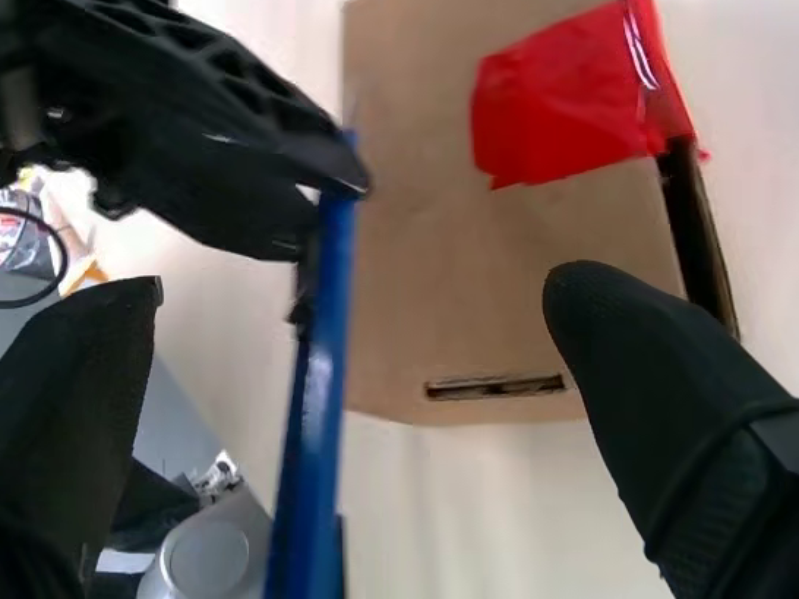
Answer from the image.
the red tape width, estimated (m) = 0.050
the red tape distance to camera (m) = 0.146
